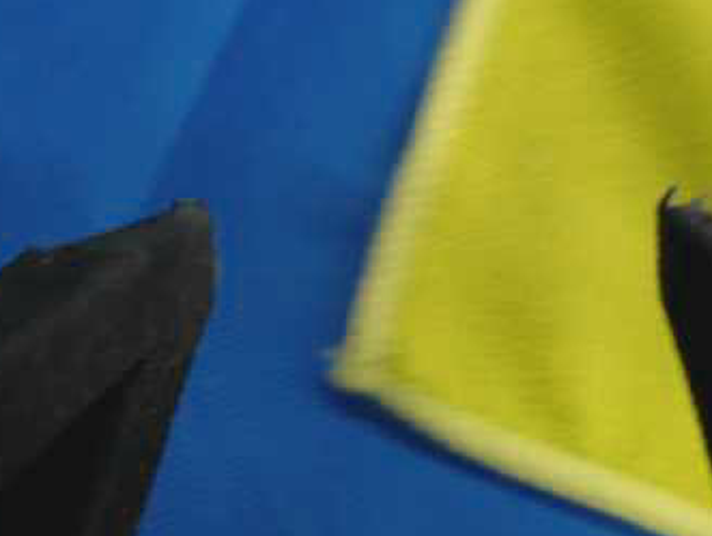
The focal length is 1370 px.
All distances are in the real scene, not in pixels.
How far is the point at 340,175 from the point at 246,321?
0.028 metres

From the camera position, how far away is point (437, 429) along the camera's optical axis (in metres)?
0.197

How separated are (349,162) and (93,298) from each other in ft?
0.348

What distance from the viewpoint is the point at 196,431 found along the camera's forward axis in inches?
7.90

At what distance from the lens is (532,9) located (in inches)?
8.78

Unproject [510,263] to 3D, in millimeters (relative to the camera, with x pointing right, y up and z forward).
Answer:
(24, 1, 208)

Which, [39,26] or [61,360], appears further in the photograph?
[39,26]

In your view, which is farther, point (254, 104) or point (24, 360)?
point (254, 104)

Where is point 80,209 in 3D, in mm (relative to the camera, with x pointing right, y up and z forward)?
(-42, 9, 213)

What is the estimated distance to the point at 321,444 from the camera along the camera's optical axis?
0.653 ft

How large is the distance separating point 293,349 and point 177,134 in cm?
4.0

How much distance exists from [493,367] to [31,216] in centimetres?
7.4

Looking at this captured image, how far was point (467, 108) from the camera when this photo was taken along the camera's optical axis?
217mm

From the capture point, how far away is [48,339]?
0.102 m

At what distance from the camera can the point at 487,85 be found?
219 mm

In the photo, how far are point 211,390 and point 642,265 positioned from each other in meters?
0.067

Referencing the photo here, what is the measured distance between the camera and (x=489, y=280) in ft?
0.679

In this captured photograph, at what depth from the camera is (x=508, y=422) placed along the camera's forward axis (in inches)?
7.81

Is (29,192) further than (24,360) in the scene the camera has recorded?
Yes

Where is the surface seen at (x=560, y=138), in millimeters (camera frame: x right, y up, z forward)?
(32, 20, 215)

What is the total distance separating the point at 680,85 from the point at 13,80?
107 millimetres
